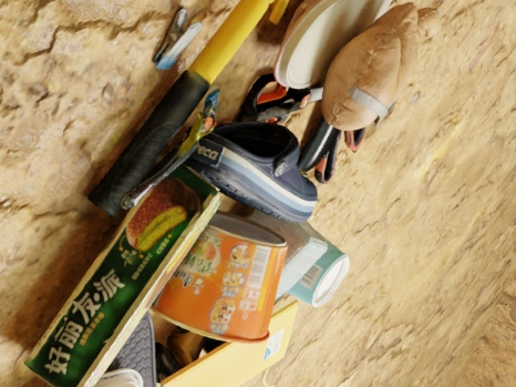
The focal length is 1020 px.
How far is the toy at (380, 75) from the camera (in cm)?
112.6
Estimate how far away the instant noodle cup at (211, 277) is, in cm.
112.2
